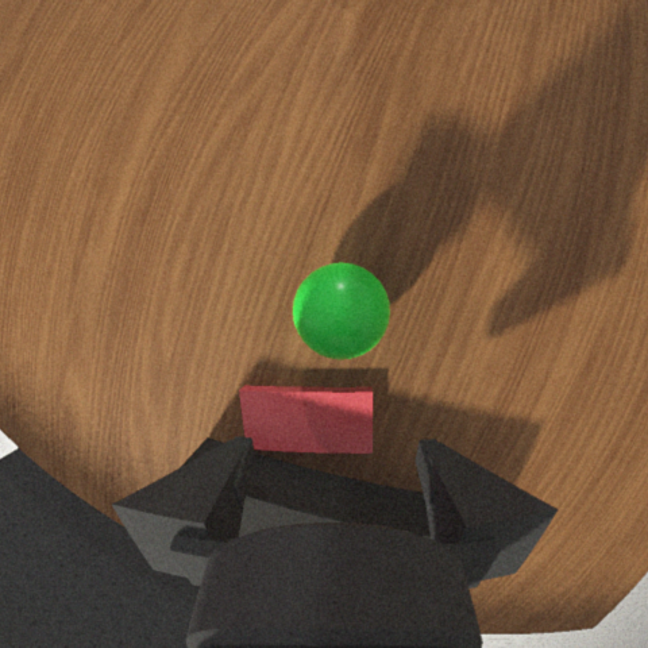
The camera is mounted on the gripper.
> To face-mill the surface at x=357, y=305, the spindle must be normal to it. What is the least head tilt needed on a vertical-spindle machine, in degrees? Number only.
25
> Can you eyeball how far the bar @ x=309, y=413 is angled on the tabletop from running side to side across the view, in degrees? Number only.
2
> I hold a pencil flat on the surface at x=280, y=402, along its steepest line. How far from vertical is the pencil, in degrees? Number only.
90
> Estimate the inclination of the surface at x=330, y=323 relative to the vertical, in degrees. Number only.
80
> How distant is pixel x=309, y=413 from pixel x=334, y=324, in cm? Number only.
6
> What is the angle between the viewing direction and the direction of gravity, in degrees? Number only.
11
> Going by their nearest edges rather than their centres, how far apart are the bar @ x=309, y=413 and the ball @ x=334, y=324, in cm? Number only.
2
